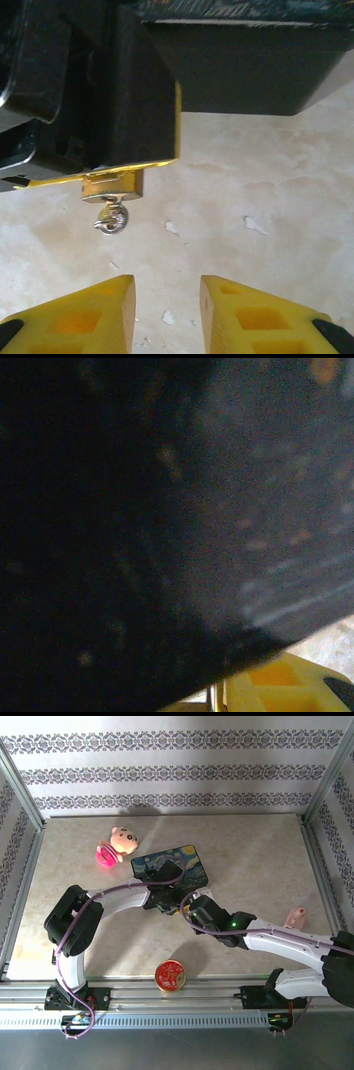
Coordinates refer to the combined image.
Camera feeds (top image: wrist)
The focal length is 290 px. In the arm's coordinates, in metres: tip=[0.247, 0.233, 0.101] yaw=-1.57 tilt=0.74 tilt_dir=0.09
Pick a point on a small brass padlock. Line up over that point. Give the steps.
Small brass padlock: at (112, 184)
Where the gripper would land: (179, 277)
Error right in the image ≈ -0.026 m
Error up in the image ≈ 0.041 m
Image right, in the arm's axes = (cos(yaw), sin(yaw)) = (cos(-1.57), sin(-1.57)) = (0.001, -1.000)
Image up, in the arm's axes = (-sin(yaw), cos(yaw)) = (1.000, 0.001)
Move = error right × image right + error up × image up = -0.026 × (0.001, -1.000) + 0.041 × (1.000, 0.001) = (0.041, 0.026) m
Target = tip + move = (0.247, 0.233) + (0.041, 0.026) = (0.288, 0.259) m
Length of the move = √(0.041² + 0.026²) = 0.049 m
Already lined up (within 0.02 m)? 0.049 ≥ 0.02, so no
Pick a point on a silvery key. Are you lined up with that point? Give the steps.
Silvery key: at (110, 219)
Where the gripper would land: (179, 277)
Error right in the image ≈ -0.028 m
Error up in the image ≈ 0.027 m
Image right, in the arm's axes = (cos(yaw), sin(yaw)) = (cos(-1.57), sin(-1.57)) = (0.001, -1.000)
Image up, in the arm's axes = (-sin(yaw), cos(yaw)) = (1.000, 0.001)
Move = error right × image right + error up × image up = -0.028 × (0.001, -1.000) + 0.027 × (1.000, 0.001) = (0.027, 0.028) m
Target = tip + move = (0.247, 0.233) + (0.027, 0.028) = (0.274, 0.261) m
Length of the move = √(0.027² + 0.028²) = 0.039 m
Lined up (within 0.02 m)? 0.039 ≥ 0.02, so no
